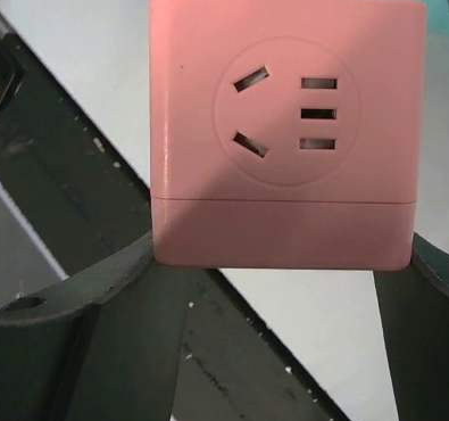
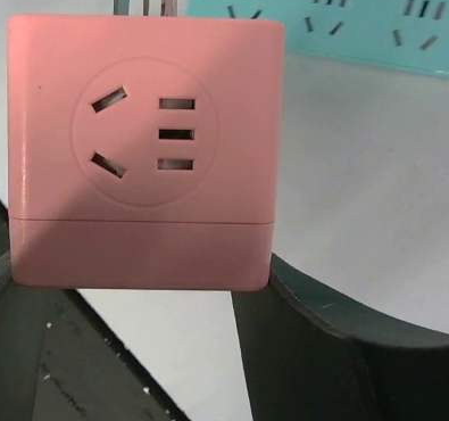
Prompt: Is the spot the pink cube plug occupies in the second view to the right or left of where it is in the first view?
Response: left

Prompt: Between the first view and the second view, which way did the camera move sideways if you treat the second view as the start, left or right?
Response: left

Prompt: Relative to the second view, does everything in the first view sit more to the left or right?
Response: right

